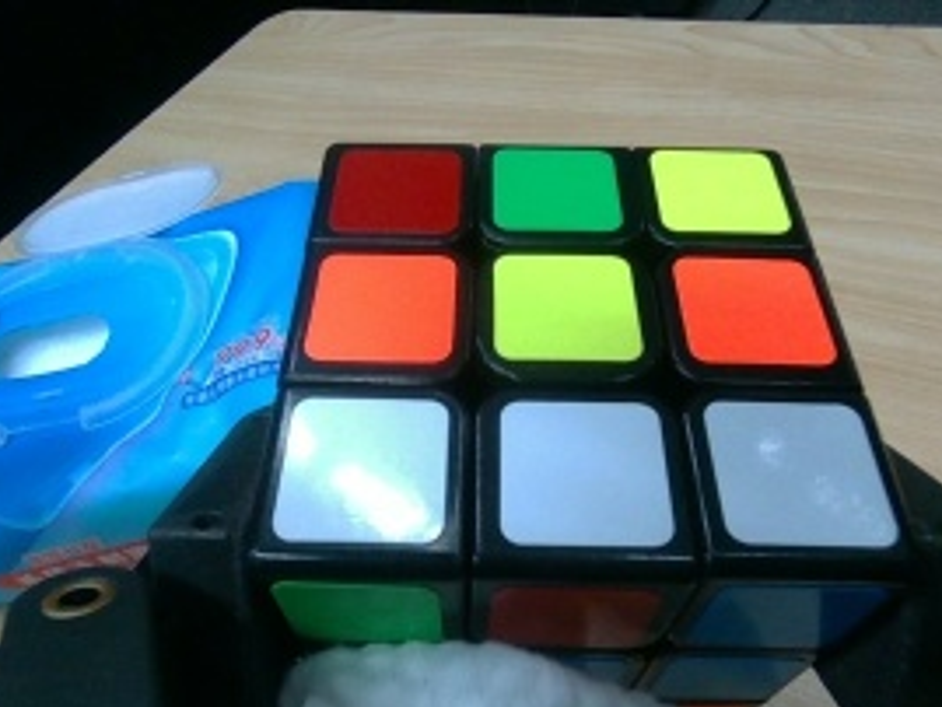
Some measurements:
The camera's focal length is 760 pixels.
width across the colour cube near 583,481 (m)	0.06
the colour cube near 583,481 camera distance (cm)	7
